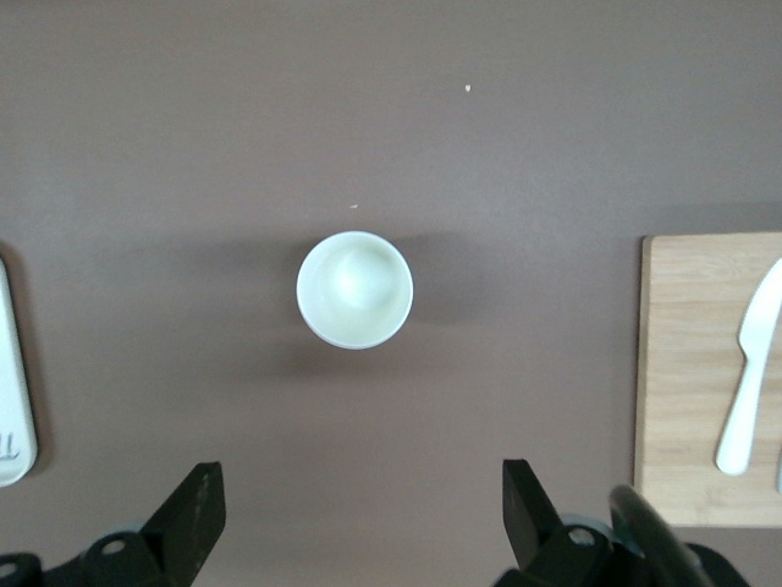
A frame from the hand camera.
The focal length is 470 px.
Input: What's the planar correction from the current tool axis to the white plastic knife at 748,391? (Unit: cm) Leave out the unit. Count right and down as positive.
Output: [28.8, 3.8]
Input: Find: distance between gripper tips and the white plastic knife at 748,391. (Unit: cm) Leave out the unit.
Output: 34.9
